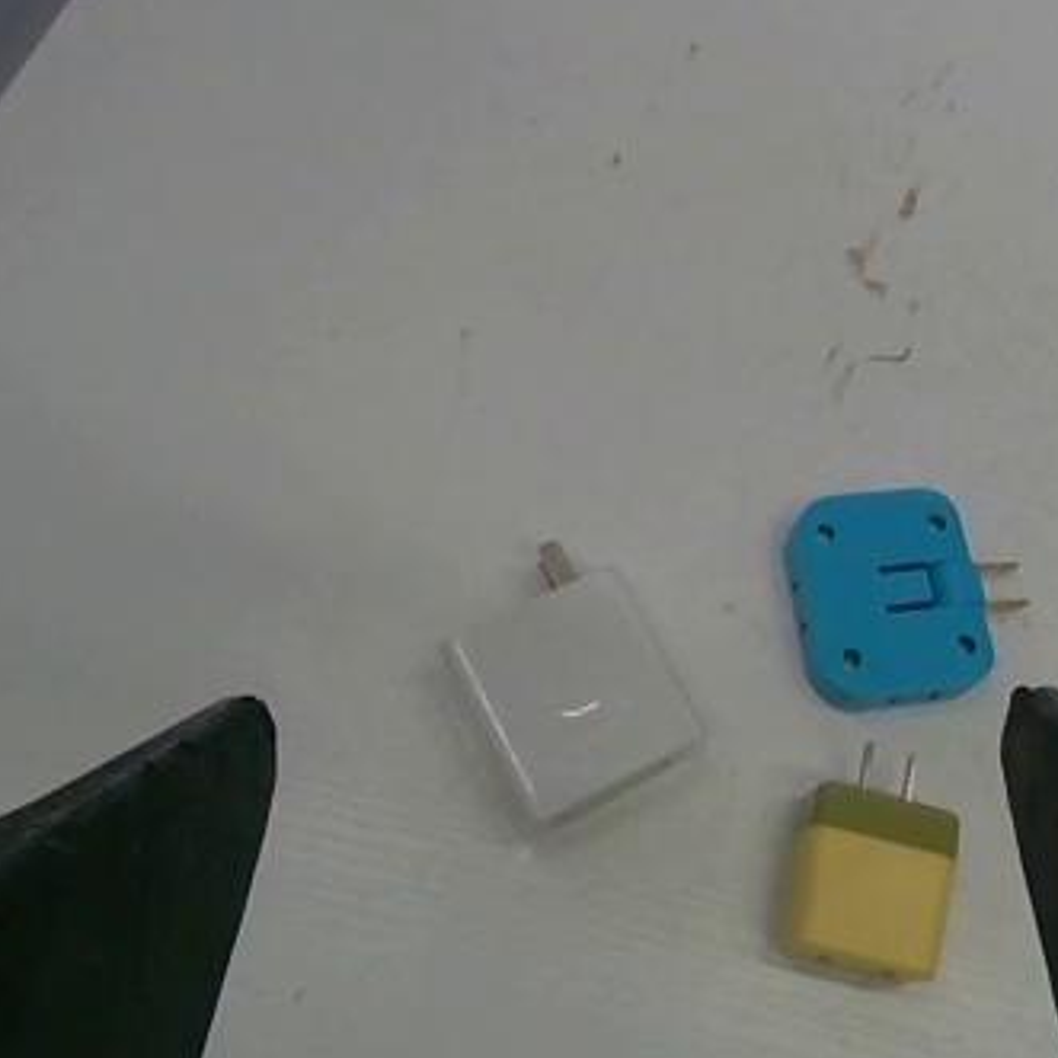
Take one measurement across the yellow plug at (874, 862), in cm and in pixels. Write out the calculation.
Real size: about 4.6 cm
Endpoints: (853, 971), (888, 795)
Size in pixels = sqrt((888 - 853)^2 + (971 - 795)^2) = 179 px
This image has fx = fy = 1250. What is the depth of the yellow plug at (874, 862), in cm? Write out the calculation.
Distance from the camera = focal length * real size / size in pixels = 1250 * 4.6 / 179 = 32.1 cm
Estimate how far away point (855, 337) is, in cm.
42.6
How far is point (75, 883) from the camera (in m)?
0.099
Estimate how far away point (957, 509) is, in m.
0.403
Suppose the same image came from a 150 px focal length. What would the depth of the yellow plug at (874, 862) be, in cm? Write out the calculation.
Distance from the camera = focal length * real size / size in pixels = 150 * 4.6 / 179 = 3.9 cm
